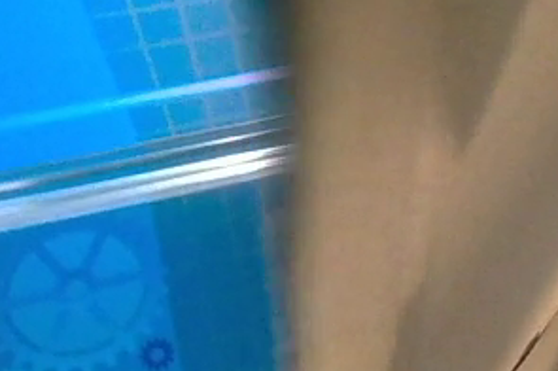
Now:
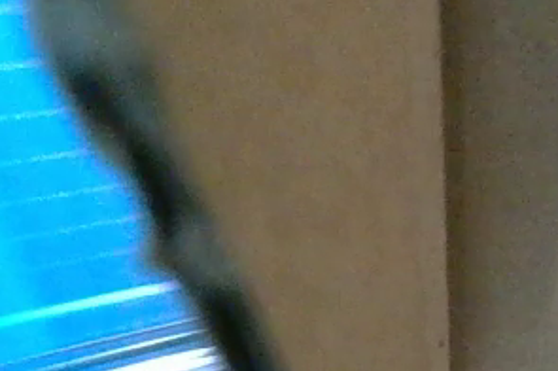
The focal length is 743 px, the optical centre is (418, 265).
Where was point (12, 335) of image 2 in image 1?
[102, 123]
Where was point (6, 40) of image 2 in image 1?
out of view
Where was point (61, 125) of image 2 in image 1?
out of view
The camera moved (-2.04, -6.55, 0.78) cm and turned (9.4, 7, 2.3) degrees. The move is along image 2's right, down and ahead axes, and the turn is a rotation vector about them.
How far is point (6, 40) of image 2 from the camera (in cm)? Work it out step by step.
Match in image 1: out of view, so can't triangulate
Estimated depth ≈ 39.9 cm
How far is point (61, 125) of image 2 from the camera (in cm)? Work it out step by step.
Match in image 1: out of view, so can't triangulate
Estimated depth ≈ 45.7 cm
